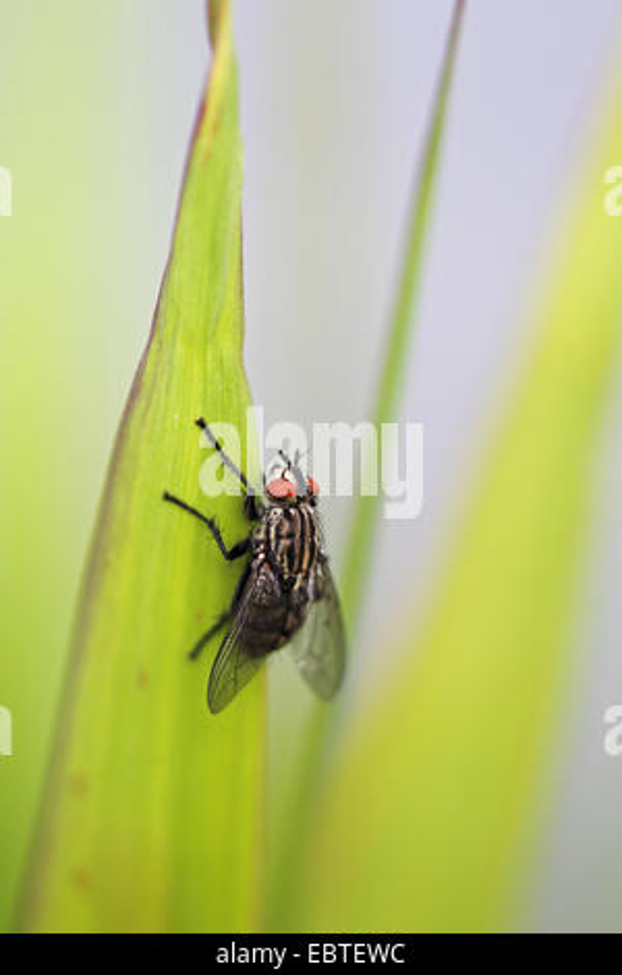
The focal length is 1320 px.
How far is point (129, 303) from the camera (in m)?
0.079
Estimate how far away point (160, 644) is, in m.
0.059
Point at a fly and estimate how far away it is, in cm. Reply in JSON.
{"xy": [276, 588], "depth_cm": 7.2}
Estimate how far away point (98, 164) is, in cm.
7.7
